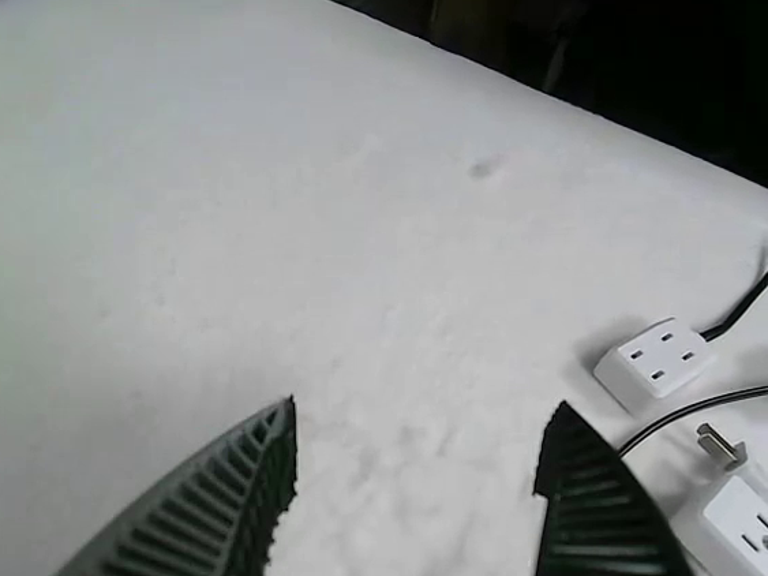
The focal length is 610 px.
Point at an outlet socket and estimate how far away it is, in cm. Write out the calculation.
Location: (655, 359)
Opposite edges: (634, 337), (673, 392)
Span in pixels = sqrt((673 - 634)^2 + (392 - 337)^2) = 67 px
Actual span ≈ 2.8 cm
Depth = focal length * actual span / span in pixels = 610 * 2.8 / 67 = 25.5 cm
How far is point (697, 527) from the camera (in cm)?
22.8
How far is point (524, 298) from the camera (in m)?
0.309
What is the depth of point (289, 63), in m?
0.422
